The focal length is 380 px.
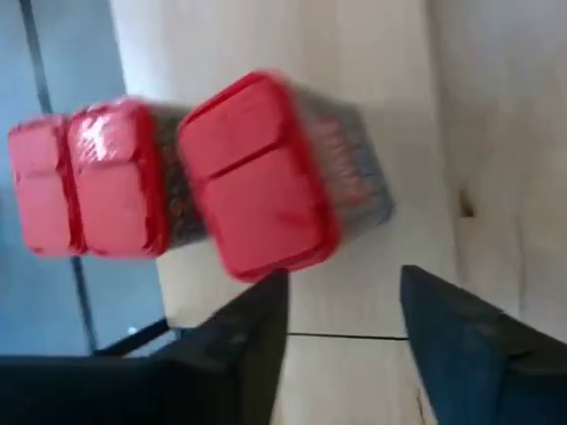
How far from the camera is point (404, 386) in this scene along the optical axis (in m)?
0.241

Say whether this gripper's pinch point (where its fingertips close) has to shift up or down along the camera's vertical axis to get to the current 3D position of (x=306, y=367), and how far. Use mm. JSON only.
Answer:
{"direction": "down", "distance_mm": 93}

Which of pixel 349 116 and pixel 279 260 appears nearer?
pixel 279 260

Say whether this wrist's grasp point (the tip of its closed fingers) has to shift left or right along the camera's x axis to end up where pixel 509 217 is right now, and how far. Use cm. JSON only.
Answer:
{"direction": "right", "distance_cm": 10.4}

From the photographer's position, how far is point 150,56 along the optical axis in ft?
0.812

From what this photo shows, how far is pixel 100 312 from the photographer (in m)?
1.808

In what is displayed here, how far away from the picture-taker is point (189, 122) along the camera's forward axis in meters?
0.134

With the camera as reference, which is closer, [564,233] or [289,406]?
[564,233]

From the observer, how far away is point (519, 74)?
0.186 m

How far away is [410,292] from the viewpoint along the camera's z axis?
0.306 feet

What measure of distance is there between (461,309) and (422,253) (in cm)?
11.2

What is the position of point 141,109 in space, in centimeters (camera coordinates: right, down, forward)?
(-5.3, -3.9, 14.7)

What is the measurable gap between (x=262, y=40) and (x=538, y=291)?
0.200m

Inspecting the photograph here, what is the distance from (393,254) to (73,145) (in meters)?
0.152

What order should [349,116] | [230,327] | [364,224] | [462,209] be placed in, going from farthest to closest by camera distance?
1. [462,209]
2. [349,116]
3. [364,224]
4. [230,327]

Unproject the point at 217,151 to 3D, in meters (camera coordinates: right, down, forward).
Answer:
(-0.021, -0.020, 0.129)

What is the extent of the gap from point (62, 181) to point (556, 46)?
0.788 ft

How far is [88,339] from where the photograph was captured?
1.880 m

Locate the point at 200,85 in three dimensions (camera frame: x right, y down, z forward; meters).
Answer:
(-0.049, -0.075, 0.231)

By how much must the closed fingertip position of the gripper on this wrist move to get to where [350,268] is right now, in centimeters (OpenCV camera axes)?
(1.7, 1.0, 9.1)

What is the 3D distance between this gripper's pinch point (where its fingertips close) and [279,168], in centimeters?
4.1

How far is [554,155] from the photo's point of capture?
7.19 inches

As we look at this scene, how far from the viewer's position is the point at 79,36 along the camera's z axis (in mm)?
1585

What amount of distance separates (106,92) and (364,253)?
5.302ft

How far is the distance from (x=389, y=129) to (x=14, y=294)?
8.307 feet

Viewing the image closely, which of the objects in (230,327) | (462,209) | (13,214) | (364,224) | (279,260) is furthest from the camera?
(13,214)
